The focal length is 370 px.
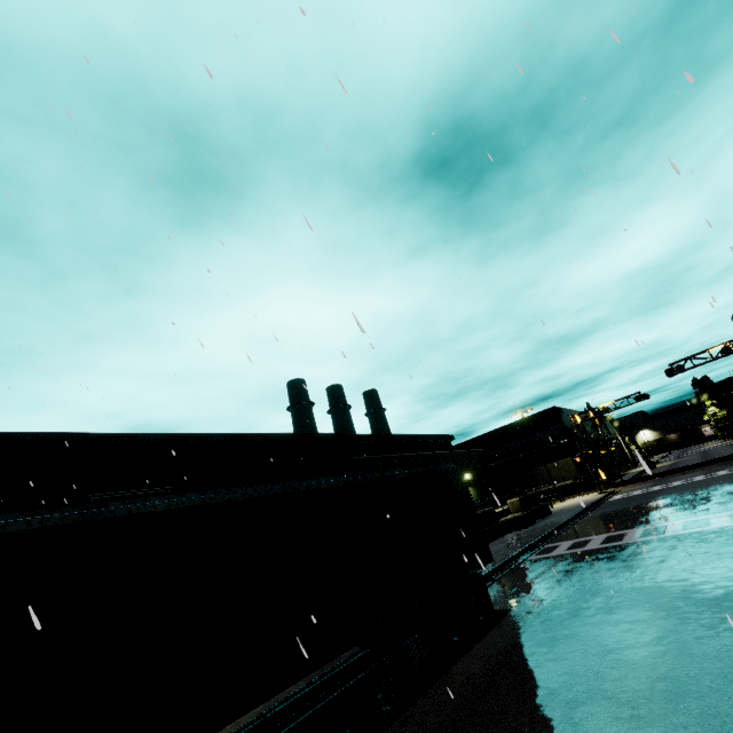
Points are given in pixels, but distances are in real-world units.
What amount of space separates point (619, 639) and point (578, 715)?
244 cm

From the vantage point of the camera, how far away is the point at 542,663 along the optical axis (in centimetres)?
651

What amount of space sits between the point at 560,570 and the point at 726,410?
97.2 meters

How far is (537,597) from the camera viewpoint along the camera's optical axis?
33.8 feet

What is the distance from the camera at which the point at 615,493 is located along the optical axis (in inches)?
1329

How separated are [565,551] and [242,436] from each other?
1956 cm

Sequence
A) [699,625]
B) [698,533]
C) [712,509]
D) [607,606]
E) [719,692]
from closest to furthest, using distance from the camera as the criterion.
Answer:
[719,692], [699,625], [607,606], [698,533], [712,509]

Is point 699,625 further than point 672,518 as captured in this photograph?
No

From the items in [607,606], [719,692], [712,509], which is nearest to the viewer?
[719,692]

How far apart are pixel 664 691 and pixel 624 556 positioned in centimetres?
861

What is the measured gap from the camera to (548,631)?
25.6ft

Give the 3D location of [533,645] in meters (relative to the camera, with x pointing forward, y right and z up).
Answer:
(7.35, 3.34, -5.59)

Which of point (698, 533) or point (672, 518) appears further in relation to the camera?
point (672, 518)

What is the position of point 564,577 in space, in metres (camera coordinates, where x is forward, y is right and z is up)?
(11.47, 6.18, -6.61)

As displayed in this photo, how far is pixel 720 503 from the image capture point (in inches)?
627

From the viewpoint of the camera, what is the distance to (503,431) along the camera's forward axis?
5303 cm

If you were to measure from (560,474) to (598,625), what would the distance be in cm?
4113

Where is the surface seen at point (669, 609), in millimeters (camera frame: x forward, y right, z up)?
(7184, 5938, -4770)

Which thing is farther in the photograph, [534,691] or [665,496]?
[665,496]

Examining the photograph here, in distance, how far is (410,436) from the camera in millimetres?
39594

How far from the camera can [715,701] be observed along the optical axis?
4.41 meters

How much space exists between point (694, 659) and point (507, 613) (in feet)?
16.3

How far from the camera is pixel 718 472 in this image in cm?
2745
